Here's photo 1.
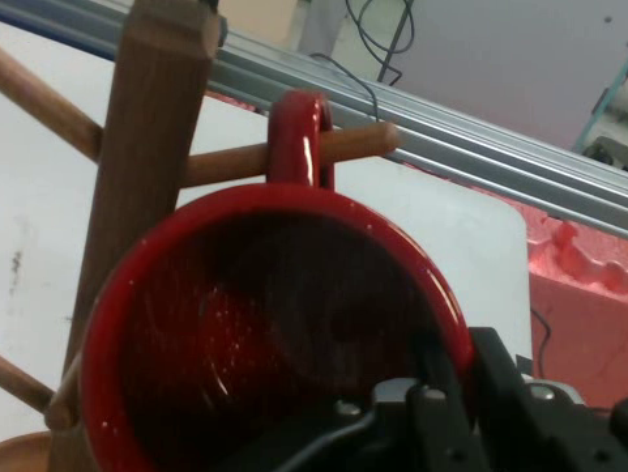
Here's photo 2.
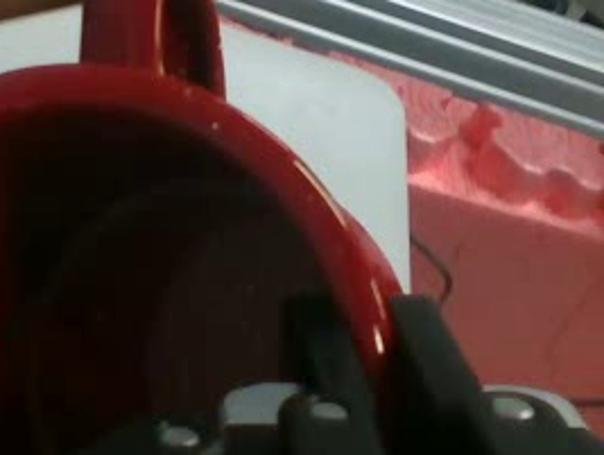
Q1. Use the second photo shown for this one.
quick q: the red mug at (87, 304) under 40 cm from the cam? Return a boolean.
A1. True

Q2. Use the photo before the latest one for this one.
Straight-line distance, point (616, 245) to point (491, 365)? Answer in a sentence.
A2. Point (616, 245) and point (491, 365) sit about 105.3 cm from each other.

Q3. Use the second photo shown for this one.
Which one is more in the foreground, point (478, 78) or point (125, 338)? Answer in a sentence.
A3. When point (478, 78) and point (125, 338) are compared by distance to the camera, the closer is point (125, 338).

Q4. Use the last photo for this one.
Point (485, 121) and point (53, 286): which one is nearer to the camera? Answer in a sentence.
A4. Comparing how far point (485, 121) and point (53, 286) are from the camera, the nearer is point (53, 286).

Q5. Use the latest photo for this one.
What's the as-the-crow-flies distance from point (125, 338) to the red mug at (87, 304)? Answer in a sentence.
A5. Between point (125, 338) and the red mug at (87, 304), the distance is 0.9 cm.

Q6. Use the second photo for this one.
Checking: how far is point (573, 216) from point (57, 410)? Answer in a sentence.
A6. Point (573, 216) and point (57, 410) sit about 102.1 cm from each other.

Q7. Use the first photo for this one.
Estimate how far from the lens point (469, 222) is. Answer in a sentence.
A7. In camera coordinates, point (469, 222) has a depth of 71.8 cm.

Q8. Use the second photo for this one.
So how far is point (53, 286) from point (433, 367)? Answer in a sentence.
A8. A straight line from point (53, 286) to point (433, 367) would be 10.3 cm long.

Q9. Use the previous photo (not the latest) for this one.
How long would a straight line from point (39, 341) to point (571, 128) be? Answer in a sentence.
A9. Going straight from point (39, 341) to point (571, 128) covers 85.8 cm.

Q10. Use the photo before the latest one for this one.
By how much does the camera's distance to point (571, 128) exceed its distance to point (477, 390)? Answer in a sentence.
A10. The range offset of point (571, 128) beyond point (477, 390) is 96.7 cm.

